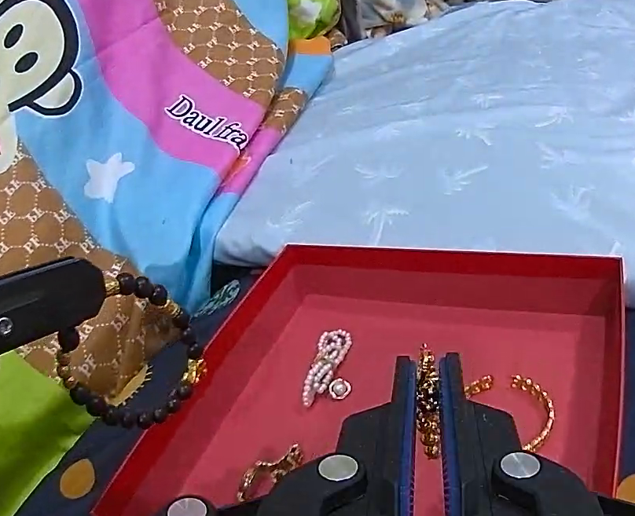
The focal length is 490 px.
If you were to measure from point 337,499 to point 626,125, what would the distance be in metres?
0.472

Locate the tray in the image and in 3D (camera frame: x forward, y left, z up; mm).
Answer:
(457, 263), at (304, -90, -4)

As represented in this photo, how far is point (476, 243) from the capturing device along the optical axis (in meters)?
0.328

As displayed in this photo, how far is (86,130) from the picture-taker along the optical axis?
1.560ft

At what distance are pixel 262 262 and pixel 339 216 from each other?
0.077m

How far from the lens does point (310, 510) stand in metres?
0.070

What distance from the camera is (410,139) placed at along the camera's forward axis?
0.479 meters

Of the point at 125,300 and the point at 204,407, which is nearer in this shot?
the point at 204,407

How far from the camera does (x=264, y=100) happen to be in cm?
57.8

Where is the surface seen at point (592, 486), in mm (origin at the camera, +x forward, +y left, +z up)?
(188, -126, -113)

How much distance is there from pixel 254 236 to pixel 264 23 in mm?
384

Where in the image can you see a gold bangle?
[536, 404]

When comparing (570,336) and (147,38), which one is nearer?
(570,336)

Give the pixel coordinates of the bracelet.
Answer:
(135,353)

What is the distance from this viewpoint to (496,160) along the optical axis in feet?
1.334

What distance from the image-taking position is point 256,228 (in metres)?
0.429

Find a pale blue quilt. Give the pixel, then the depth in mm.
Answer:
[622,165], 344 mm

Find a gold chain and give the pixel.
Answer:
(426, 400)

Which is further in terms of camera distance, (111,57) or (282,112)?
(282,112)

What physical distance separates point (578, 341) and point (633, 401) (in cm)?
5.7

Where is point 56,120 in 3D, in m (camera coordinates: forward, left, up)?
(0.444, 0.281, 0.137)

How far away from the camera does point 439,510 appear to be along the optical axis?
0.212 metres
